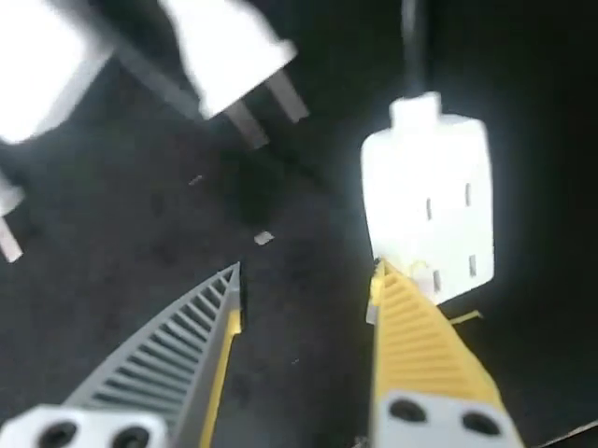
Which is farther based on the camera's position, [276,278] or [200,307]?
[276,278]

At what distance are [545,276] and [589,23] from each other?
0.264 ft

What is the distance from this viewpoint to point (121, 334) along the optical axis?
15.8cm

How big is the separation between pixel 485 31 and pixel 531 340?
10.9 cm

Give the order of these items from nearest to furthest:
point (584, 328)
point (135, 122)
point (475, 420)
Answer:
1. point (475, 420)
2. point (135, 122)
3. point (584, 328)

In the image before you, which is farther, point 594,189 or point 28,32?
point 594,189

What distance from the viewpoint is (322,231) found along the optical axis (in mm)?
143

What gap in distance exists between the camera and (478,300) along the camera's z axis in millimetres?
151

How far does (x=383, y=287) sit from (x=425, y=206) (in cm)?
2.8

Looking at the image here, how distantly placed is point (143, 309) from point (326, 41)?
10.9cm

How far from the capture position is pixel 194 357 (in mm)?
91

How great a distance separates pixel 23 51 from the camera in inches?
4.34

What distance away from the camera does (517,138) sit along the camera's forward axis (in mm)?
131

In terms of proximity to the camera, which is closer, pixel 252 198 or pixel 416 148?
pixel 416 148

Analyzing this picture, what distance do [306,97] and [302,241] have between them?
4.7 cm

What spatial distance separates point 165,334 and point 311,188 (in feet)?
0.215

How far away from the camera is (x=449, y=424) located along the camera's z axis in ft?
0.228

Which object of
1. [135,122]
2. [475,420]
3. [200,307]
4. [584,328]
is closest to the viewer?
[475,420]

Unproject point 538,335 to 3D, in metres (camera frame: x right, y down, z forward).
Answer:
(0.091, 0.043, 0.156)

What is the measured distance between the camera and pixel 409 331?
0.096 meters

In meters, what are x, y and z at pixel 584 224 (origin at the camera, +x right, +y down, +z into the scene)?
(0.097, 0.002, 0.140)

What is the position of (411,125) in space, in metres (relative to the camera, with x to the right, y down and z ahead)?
(0.034, -0.026, 0.118)

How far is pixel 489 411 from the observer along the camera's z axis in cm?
7.2
